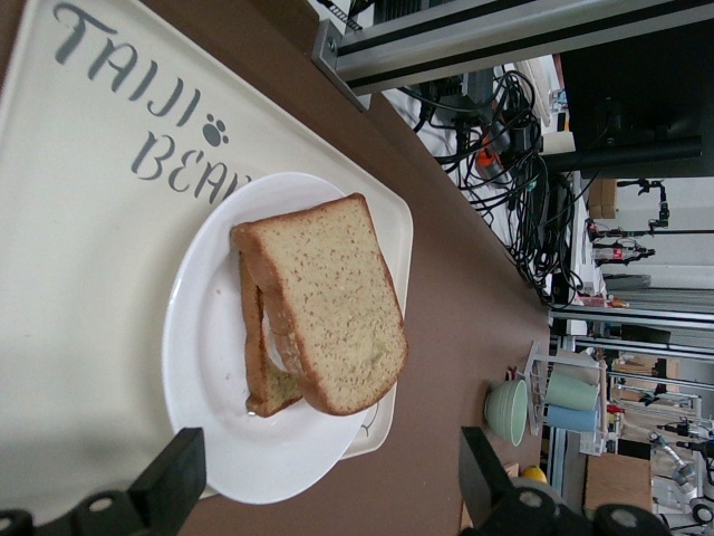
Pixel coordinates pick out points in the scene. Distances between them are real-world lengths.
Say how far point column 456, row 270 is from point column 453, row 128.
roughly 20.5cm

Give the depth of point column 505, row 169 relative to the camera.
roughly 77.6cm

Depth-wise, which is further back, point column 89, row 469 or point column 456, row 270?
point column 456, row 270

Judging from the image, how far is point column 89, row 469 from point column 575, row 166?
roughly 101.5cm

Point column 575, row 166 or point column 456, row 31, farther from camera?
point column 575, row 166

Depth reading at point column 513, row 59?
roughly 30.5cm

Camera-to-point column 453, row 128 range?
roughly 60.5cm

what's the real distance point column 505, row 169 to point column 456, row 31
roughly 51.4cm

